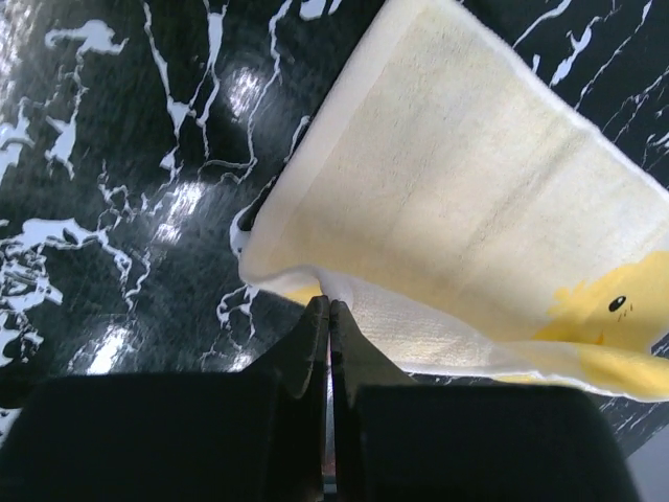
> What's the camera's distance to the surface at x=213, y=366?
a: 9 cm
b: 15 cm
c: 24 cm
c
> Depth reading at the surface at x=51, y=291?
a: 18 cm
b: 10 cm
a
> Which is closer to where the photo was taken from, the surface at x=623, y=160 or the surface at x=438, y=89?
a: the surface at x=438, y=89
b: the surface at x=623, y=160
a
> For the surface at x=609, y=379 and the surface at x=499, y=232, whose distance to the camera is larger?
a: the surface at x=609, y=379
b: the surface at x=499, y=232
a
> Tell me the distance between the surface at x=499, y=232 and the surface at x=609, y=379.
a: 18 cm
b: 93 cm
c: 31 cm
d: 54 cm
a
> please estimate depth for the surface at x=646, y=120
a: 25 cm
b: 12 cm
a
